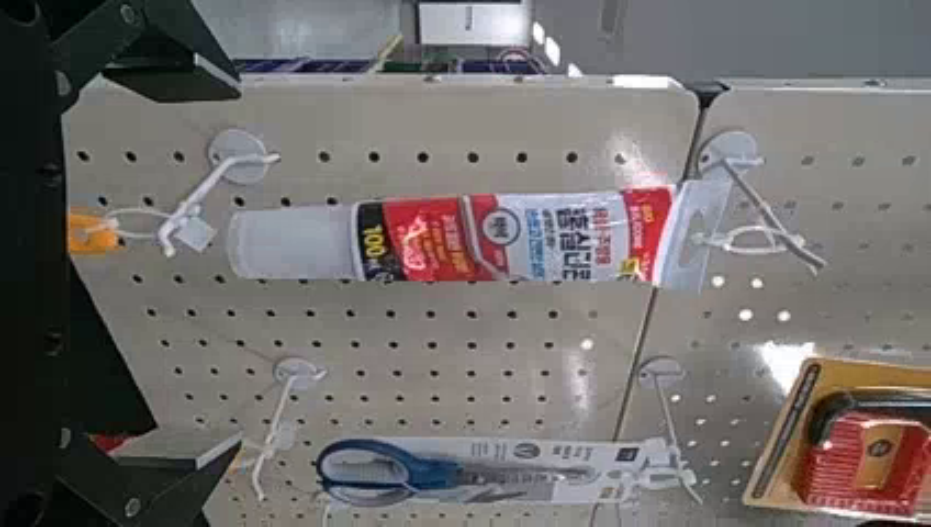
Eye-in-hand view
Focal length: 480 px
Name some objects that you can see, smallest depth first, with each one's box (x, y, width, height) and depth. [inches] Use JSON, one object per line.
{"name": "red white sealant tube", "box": [228, 187, 466, 98], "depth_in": 7.6}
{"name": "orange plastic object", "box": [68, 213, 51, 42], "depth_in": 8.4}
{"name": "white pegboard hook", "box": [156, 130, 125, 127], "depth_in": 10.3}
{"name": "white pegboard hook", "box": [692, 132, 136, 142], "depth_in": 10.7}
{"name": "blue handled scissors", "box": [316, 439, 277, 68], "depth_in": 11.7}
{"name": "orange plastic object", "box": [795, 413, 136, 103], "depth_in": 11.8}
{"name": "white pegboard hook", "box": [639, 356, 64, 149], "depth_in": 14.5}

